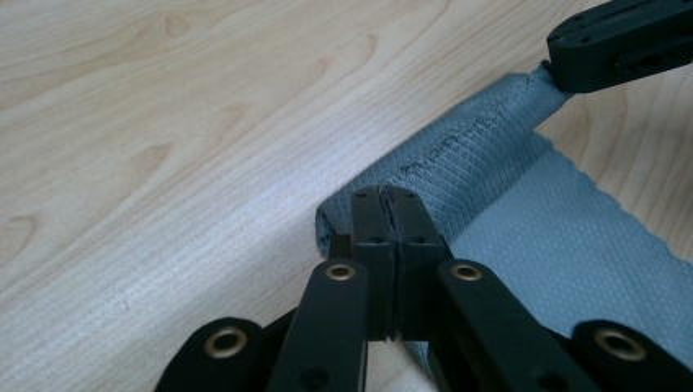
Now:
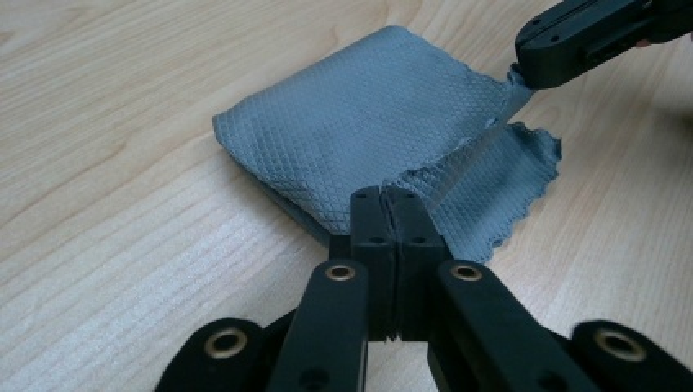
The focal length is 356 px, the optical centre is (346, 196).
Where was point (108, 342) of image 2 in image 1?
out of view
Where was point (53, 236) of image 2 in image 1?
out of view
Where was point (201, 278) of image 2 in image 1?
out of view
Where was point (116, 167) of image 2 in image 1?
hidden
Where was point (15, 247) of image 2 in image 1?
out of view
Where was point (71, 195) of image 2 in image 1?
out of view
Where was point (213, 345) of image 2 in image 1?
on the gripper
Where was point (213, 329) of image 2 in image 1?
on the gripper
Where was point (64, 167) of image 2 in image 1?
hidden
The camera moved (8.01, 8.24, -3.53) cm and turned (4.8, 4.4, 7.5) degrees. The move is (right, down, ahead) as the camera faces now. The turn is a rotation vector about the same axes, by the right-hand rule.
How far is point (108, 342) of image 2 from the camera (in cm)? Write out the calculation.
Same point in image 1: out of view, so can't triangulate
Estimated depth ≈ 11.3 cm
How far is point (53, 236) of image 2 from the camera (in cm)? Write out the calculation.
Same point in image 1: out of view, so can't triangulate
Estimated depth ≈ 12.7 cm
